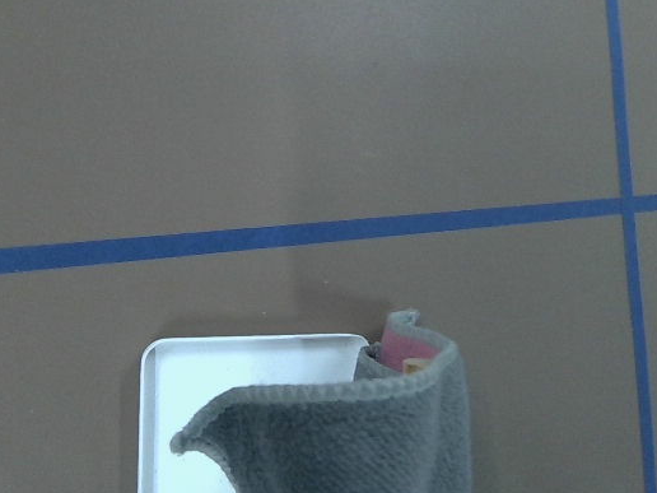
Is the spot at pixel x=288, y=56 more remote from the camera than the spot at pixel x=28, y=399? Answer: yep
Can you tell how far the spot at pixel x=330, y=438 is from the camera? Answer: 157mm
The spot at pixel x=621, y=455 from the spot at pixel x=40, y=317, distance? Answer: 327mm
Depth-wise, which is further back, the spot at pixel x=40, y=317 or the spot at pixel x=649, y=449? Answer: the spot at pixel x=649, y=449
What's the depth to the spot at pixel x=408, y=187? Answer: 302mm
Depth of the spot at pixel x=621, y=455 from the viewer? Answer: 351mm
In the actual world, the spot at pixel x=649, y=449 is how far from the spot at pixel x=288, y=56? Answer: 312mm
